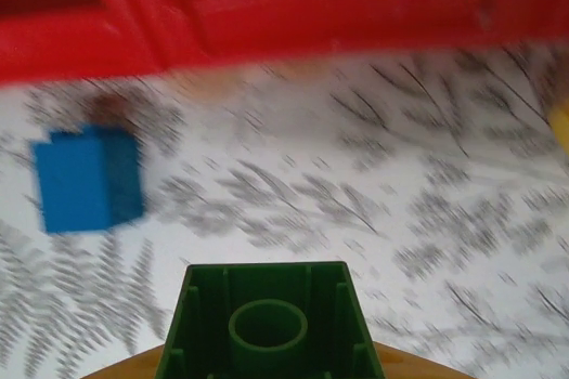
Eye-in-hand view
The blue lego at (88, 170) measures 0.040 m across.
The camera sees the green lego at (271, 358) at a depth of 0.076 m.
The z-distance from the camera to the blue lego at (88, 170) is 0.166 m.
